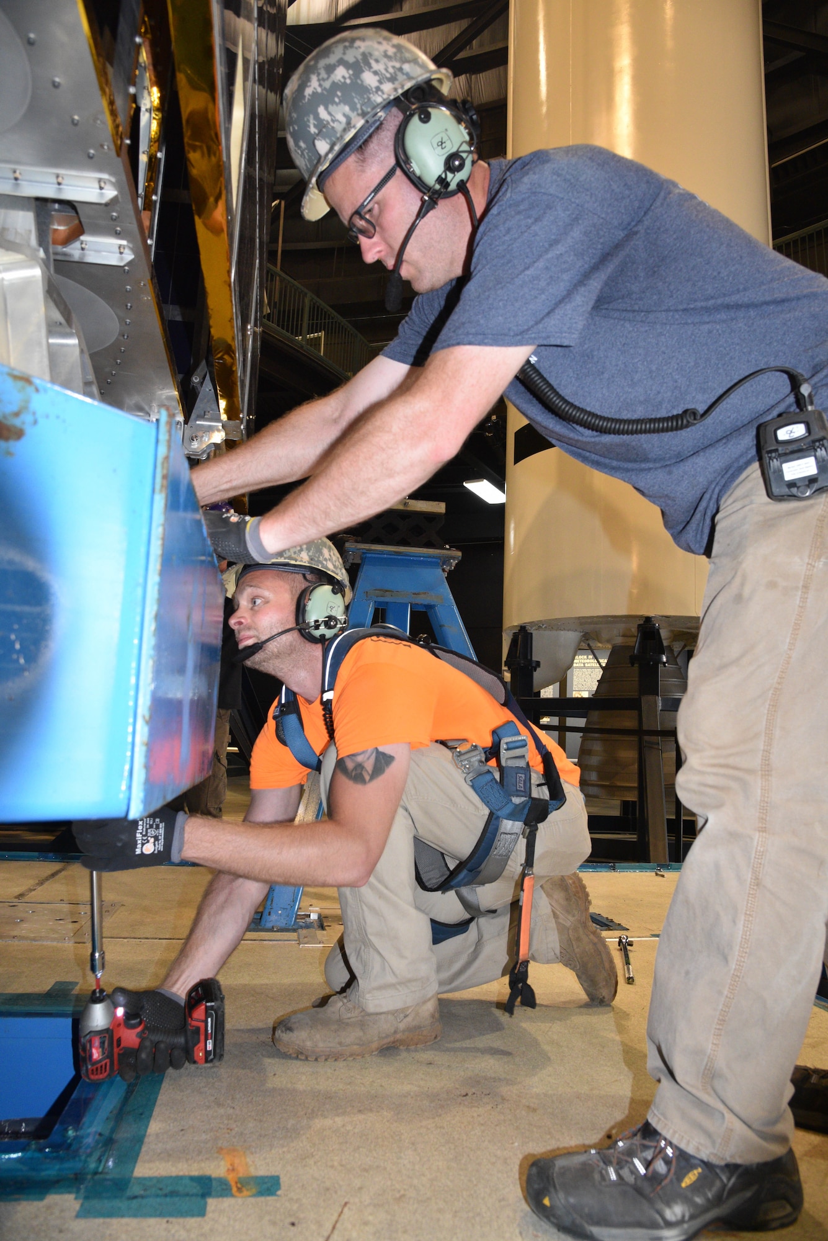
Q: Tell me the distance between the camera and the red cordless drill. A rough figure will do.
A: The camera is 5 feet from the red cordless drill.
Q: i need the depth for the coiled black cable
A rough figure will do.
A: It's 4 feet away.
Q: whats closer to the camera the headset microphone @ <433, 162> or the brown leather work boot @ <356, 1030>
A: Looks like the headset microphone.
Q: the depth at the camouflage hard hat @ <347, 98>? A rough figure will do.
A: About 5 feet.
Q: Say whether pixel <765, 765> is located less than 2 feet from the camera that shot this.
A: No.
Q: Is pixel <466, 956> further away from the camera than pixel <76, 510>?
A: Yes.
Q: From where this photo was taken, how far away is pixel <53, 401>? A rough figure will do.
A: Close to 3 feet.
